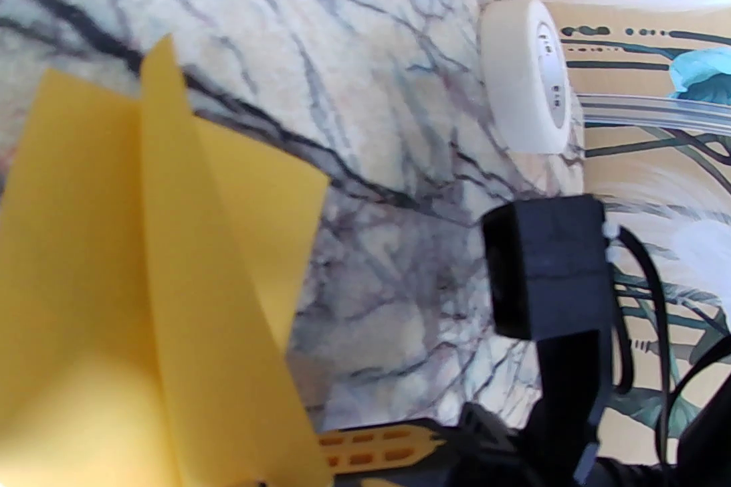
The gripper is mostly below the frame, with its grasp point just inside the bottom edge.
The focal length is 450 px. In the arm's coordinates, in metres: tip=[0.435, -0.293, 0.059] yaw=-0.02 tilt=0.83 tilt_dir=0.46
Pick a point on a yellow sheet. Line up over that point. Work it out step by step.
Yellow sheet: pixel (136, 388)
Spot straight below the gripper: (176, 416)
Error right in the picture ≈ -0.014 m
Error up in the picture ≈ 0.014 m
Picture right, in the arm's axes = (cos(yaw), sin(yaw)) = (cos(-0.02), sin(-0.02)) = (1.000, -0.020)
Picture up, in the arm's axes = (-sin(yaw), cos(yaw)) = (0.020, 1.000)
Move = error right × picture right + error up × picture up = -0.014 × (1.000, -0.020) + 0.014 × (0.020, 1.000) = (-0.014, 0.014) m
Goal = tip + move = (0.435, -0.293) + (-0.014, 0.014) = (0.421, -0.279) m
Length of the move = √((-0.014)² + 0.014²) = 0.01980 m
Lined up already (within 0.02 m)? 0.01980 < 0.02, so yes
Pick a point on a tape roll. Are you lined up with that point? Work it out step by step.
Tape roll: pixel (526, 75)
Spot straight below the gripper: (176, 416)
Error right in the picture ≈ 0.205 m
Error up in the picture ≈ 0.152 m
Picture right, in the arm's axes = (cos(yaw), sin(yaw)) = (cos(-0.02), sin(-0.02)) = (1.000, -0.020)
Picture up, in the arm's axes = (-sin(yaw), cos(yaw)) = (0.020, 1.000)
Move = error right × picture right + error up × picture up = 0.205 × (1.000, -0.020) + 0.152 × (0.020, 1.000) = (0.208, 0.148) m
Goal = tip + move = (0.435, -0.293) + (0.208, 0.148) = (0.643, -0.145) m
Length of the move = √(0.208² + 0.148²) = 0.255 m
Lined up (within 0.02 m)? 0.255 ≥ 0.02, so no
